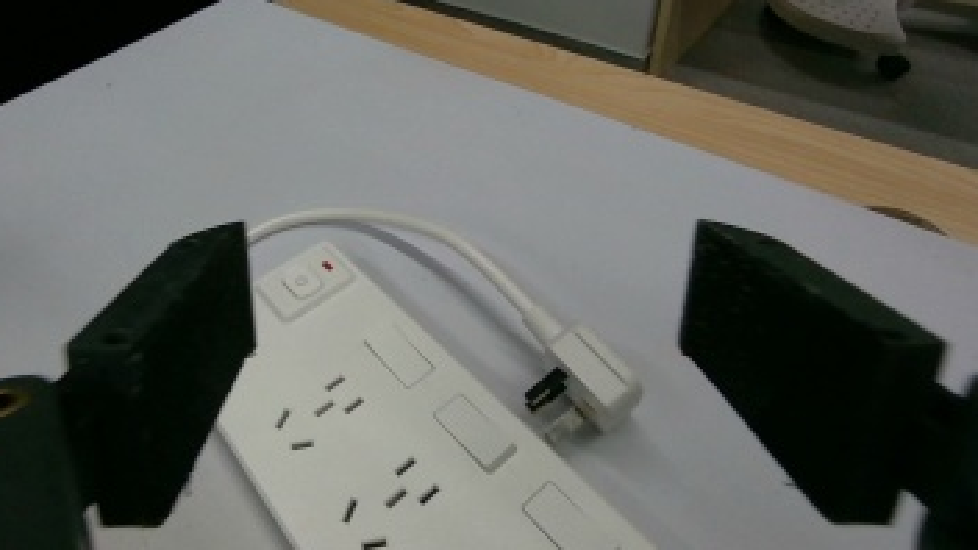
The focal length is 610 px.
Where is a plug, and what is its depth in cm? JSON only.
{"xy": [590, 376], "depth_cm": 21.7}
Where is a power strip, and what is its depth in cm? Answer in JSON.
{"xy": [390, 459], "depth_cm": 20.9}
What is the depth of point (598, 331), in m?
0.270
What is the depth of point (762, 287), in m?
0.082
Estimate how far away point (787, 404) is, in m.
0.079
